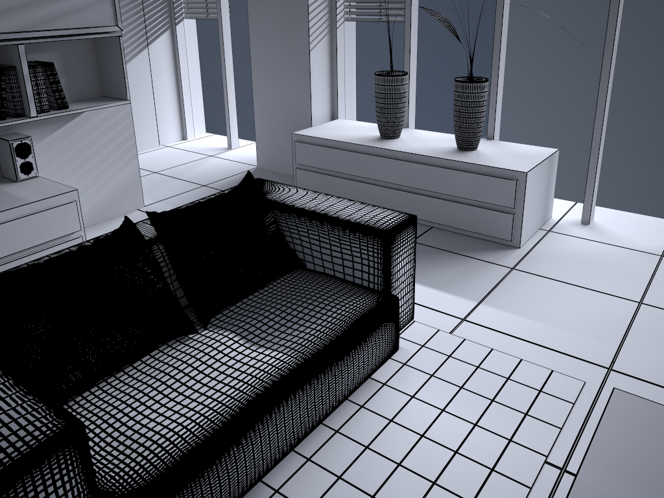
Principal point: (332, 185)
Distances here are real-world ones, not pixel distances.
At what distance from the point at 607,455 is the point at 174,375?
1180 millimetres

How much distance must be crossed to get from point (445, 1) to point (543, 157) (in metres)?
11.7

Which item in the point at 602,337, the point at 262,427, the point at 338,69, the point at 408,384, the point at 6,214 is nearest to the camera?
the point at 262,427

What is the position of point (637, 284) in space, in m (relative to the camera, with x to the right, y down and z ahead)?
(1.50, 0.49, 2.81)

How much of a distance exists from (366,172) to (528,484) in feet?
7.43

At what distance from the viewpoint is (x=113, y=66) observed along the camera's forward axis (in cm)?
338

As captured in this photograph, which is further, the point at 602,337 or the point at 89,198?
the point at 89,198

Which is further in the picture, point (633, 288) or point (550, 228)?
point (550, 228)

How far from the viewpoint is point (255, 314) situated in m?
2.05

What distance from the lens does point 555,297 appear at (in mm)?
2703

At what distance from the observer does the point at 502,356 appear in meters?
2.27

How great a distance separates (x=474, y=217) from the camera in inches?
131

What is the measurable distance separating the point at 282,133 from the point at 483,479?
3211 mm

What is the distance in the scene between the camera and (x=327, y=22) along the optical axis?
4241 mm

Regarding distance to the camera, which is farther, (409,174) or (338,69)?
(338,69)

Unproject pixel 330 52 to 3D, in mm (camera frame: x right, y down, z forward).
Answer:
(-12, -1011, 4337)

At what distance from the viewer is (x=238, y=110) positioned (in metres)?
10.7

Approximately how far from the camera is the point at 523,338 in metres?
2.39

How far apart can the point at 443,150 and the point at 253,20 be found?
1.88 metres

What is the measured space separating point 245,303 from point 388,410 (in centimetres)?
64

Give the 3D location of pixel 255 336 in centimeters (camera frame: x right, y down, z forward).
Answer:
(-26, 51, 192)

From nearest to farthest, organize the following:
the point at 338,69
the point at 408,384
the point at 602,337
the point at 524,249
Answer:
the point at 408,384 < the point at 602,337 < the point at 524,249 < the point at 338,69

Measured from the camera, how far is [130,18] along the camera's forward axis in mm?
5065
